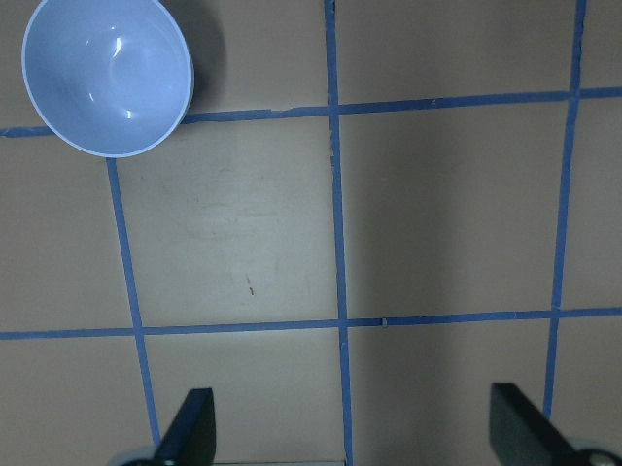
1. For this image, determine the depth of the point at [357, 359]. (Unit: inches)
Maybe 21.0 inches.
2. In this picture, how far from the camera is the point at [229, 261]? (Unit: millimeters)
Approximately 507 millimeters.
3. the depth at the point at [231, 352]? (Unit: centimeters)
Around 53.6 centimeters.
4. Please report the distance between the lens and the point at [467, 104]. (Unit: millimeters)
Somewhere near 457 millimeters.
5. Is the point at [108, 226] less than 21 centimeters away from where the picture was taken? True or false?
False
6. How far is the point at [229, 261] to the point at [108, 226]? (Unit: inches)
~5.5 inches
